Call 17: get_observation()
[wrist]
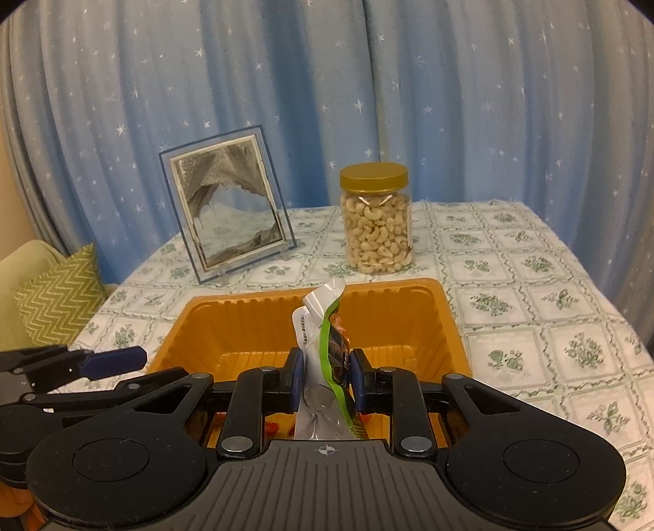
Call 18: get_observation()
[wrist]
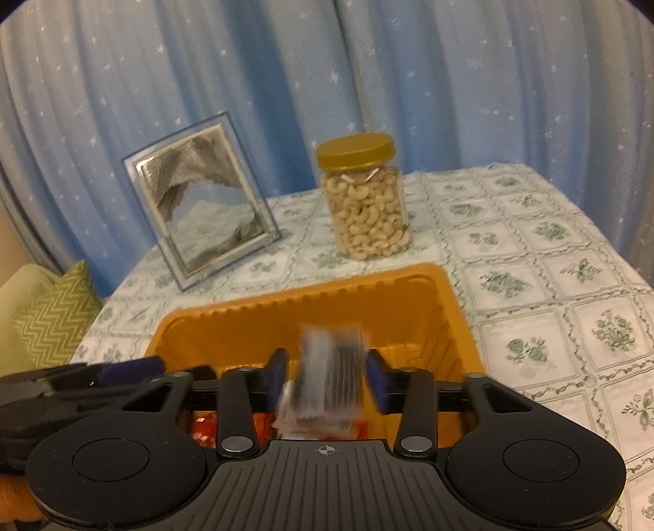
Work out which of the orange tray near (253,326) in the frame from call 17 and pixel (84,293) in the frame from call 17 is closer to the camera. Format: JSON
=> {"answer": "orange tray near (253,326) in the frame from call 17"}
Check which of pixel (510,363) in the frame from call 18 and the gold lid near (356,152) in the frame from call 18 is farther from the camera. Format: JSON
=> {"answer": "gold lid near (356,152) in the frame from call 18"}
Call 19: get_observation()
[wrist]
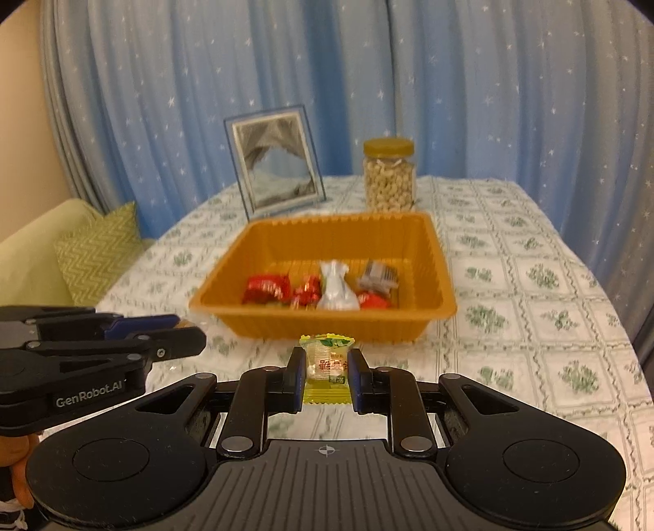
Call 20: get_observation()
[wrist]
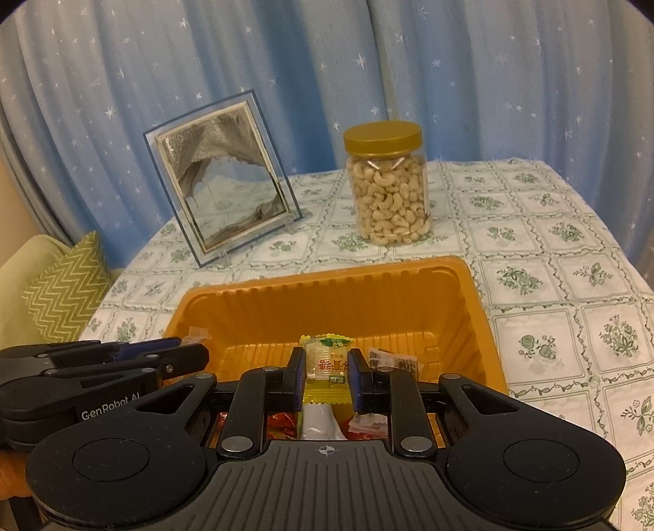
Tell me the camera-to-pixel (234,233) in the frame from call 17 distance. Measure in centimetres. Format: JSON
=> {"answer_cm": 45.8}
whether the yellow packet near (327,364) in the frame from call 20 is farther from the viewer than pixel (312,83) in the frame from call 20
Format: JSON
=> {"answer": false}
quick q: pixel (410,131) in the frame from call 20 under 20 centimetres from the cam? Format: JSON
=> {"answer": false}
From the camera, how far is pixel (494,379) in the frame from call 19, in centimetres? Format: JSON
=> {"answer_cm": 25.1}
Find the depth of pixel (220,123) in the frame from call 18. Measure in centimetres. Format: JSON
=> {"answer_cm": 38.5}
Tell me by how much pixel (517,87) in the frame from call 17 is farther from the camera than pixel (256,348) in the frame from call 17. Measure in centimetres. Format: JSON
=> {"answer_cm": 11.1}
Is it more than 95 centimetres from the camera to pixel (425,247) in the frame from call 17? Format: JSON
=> {"answer": false}
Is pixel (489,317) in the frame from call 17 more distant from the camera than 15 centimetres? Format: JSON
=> {"answer": true}
